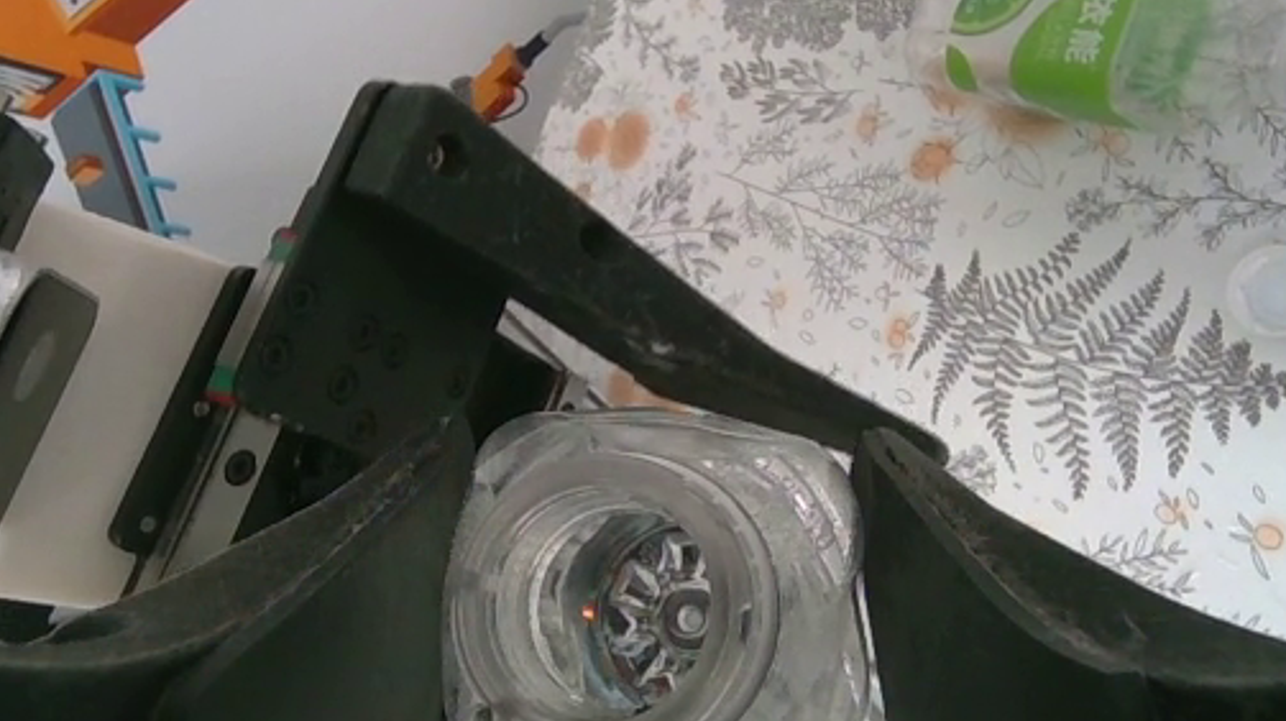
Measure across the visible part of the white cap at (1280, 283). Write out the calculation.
Real span ≈ 3.2 cm
Edges: (1280, 246), (1280, 338)
Span in pixels = 338 − 246 = 92 px
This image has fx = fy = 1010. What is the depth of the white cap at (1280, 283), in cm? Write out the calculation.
Depth = focal length × real span / span in pixels = 1010 × 3.2 / 92 = 35.1 cm
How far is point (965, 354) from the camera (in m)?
0.436
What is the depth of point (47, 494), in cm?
15.8
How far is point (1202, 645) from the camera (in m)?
0.068
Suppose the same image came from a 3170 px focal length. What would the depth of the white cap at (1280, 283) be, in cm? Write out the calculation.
Depth = focal length × real span / span in pixels = 3170 × 3.2 / 92 = 110.3 cm
